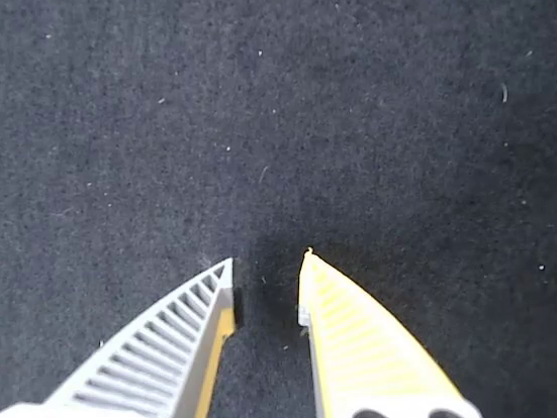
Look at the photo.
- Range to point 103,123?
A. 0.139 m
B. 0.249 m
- A
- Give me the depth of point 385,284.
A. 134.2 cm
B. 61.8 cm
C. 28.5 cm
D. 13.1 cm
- D
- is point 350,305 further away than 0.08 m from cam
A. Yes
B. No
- A
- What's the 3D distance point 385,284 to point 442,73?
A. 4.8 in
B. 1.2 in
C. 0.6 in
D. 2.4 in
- D
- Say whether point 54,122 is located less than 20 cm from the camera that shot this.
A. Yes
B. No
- A
